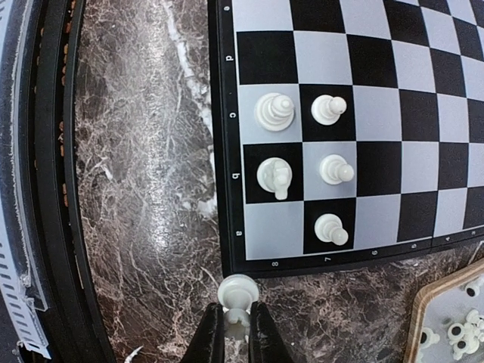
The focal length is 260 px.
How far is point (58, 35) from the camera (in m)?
0.141
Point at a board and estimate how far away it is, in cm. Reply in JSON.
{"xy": [404, 60], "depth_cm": 12.3}
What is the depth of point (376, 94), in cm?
12.7
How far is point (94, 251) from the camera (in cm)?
16.2
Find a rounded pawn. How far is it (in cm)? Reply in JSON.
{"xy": [274, 107], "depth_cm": 11.9}
